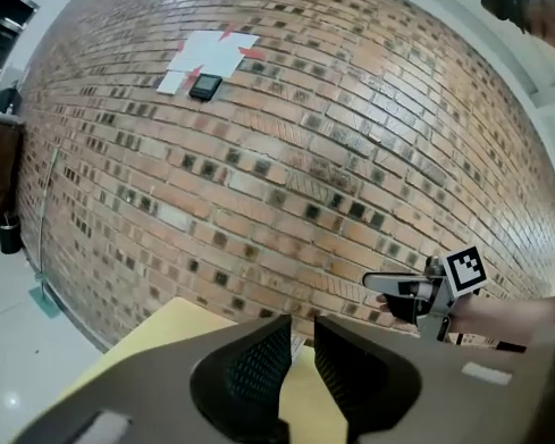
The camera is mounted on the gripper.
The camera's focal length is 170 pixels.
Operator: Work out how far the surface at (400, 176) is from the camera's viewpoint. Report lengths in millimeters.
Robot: Depth: 451 mm.
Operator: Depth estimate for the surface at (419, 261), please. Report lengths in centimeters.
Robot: 46.4 cm or so.
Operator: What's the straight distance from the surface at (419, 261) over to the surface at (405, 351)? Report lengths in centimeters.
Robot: Approximately 62.2 cm.
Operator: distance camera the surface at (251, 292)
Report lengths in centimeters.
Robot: I'd say 52.0 cm.
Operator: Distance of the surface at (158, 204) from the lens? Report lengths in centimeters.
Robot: About 52.4 cm.
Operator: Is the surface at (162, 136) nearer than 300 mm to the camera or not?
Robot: no
